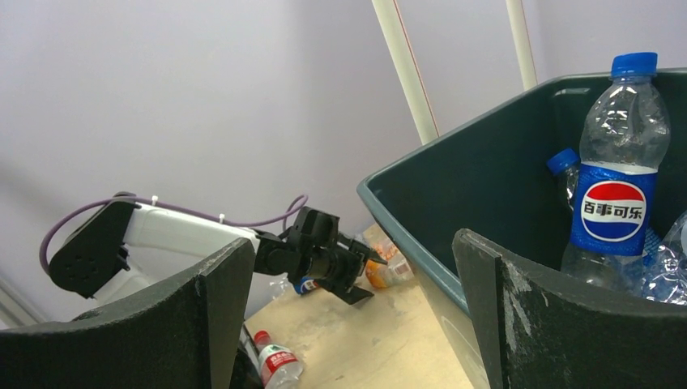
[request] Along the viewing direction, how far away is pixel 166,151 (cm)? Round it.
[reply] Roughly 76 cm.
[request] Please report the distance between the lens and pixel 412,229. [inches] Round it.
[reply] About 15 in.
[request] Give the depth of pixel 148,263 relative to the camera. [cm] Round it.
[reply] 47 cm or so.
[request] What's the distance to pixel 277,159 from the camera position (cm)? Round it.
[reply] Roughly 88 cm from the viewpoint.
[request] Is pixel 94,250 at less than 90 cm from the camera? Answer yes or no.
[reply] yes
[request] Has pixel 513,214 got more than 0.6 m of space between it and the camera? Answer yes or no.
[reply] no
